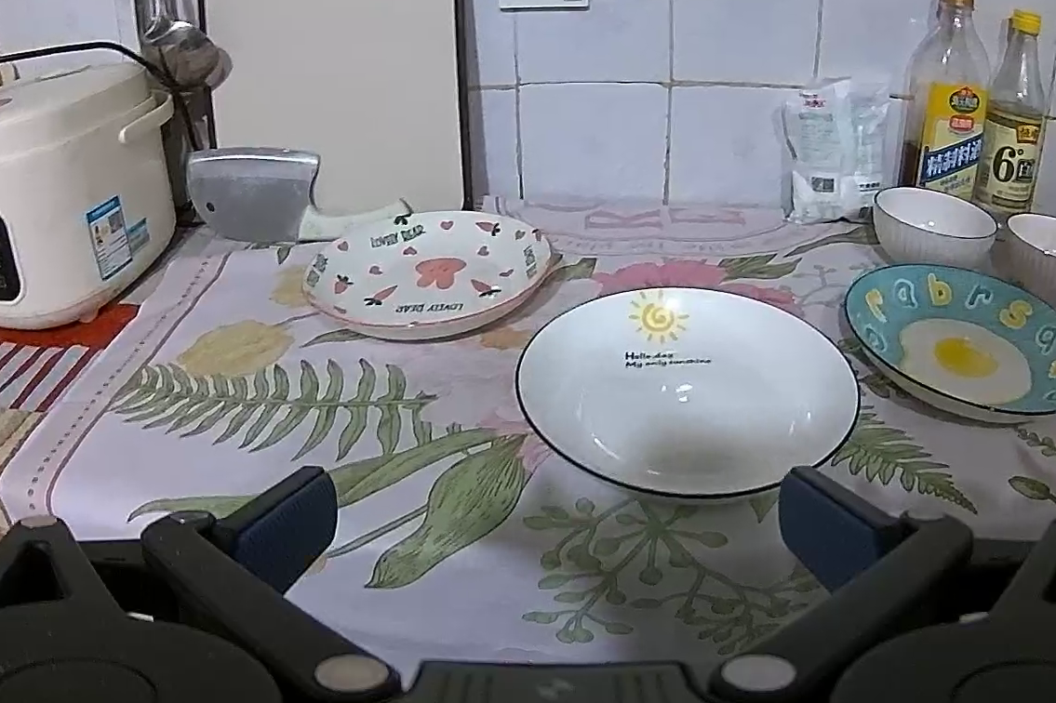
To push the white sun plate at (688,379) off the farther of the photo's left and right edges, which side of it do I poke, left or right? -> right
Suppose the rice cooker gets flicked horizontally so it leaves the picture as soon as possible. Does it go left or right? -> left
